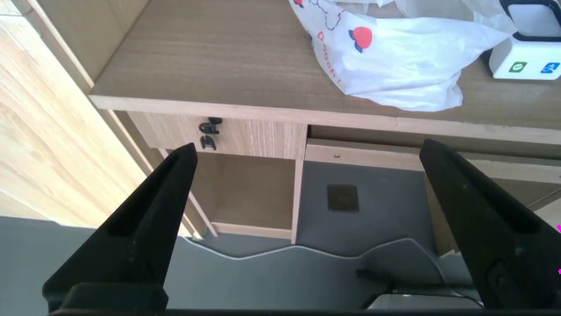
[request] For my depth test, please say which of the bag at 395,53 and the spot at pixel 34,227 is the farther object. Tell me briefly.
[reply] That's the spot at pixel 34,227.
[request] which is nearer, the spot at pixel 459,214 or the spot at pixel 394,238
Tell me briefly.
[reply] the spot at pixel 459,214
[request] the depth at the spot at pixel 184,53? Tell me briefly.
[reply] That's 47.0 cm.
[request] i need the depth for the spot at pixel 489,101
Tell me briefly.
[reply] It's 41.3 cm away.
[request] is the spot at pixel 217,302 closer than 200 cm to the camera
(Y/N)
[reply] Y
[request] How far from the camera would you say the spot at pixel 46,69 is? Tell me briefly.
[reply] Around 39.6 cm.
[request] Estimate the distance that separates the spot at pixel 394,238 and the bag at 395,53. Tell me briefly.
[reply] The distance is about 83.2 cm.
